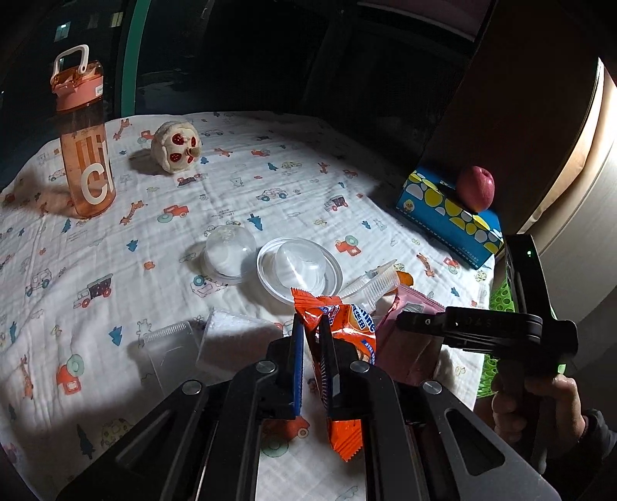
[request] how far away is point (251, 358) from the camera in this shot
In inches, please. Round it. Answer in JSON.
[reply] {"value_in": 6}
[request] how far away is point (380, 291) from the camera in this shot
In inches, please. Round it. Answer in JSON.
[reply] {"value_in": 9}
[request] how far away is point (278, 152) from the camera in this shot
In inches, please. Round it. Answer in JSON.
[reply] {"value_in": 19}
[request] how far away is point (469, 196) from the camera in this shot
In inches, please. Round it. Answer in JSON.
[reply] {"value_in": 13}
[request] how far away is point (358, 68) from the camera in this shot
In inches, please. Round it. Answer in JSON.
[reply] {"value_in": 23}
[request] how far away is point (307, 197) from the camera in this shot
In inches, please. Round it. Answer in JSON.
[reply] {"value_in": 15}
